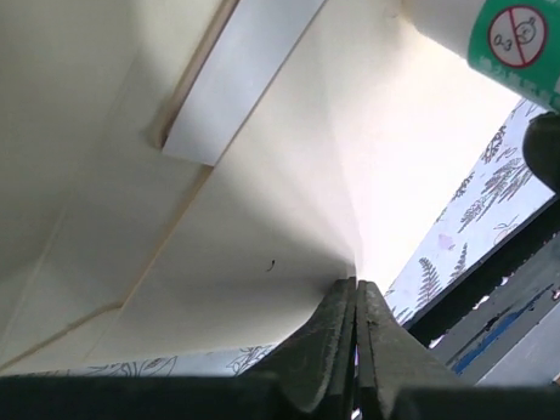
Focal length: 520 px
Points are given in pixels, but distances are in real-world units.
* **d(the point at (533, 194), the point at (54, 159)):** 18.8 cm
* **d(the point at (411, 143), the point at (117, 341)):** 7.9 cm
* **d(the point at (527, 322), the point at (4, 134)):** 33.3 cm
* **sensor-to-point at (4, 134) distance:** 7.3 cm
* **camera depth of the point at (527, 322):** 32.5 cm
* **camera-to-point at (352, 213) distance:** 12.9 cm
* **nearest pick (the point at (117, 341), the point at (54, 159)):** the point at (54, 159)
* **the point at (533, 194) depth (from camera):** 20.6 cm
